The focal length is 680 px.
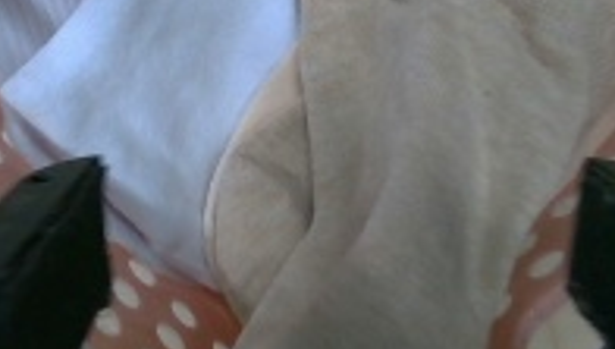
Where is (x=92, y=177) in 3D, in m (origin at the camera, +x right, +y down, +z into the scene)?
(-0.030, 0.000, 0.093)

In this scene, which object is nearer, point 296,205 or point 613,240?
point 613,240

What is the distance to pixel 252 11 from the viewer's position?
0.173 metres

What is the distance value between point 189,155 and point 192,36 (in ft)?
0.097

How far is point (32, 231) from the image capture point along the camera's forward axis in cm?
7.5

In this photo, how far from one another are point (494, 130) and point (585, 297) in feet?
0.215

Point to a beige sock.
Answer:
(418,143)

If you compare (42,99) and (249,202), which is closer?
(42,99)

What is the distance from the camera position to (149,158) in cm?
16.2

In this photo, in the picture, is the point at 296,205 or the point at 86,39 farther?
the point at 296,205

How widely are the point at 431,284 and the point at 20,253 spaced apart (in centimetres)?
9.1

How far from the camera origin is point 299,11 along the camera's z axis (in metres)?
0.180

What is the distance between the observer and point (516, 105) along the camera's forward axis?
158 millimetres

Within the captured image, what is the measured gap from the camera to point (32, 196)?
0.278 feet

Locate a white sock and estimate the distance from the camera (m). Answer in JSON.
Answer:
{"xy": [152, 77], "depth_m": 0.159}

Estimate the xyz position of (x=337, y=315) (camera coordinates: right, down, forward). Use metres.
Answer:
(0.006, 0.028, 0.139)

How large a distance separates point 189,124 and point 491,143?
7.2 cm

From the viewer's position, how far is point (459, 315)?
0.465 feet

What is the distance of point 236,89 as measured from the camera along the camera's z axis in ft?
0.579
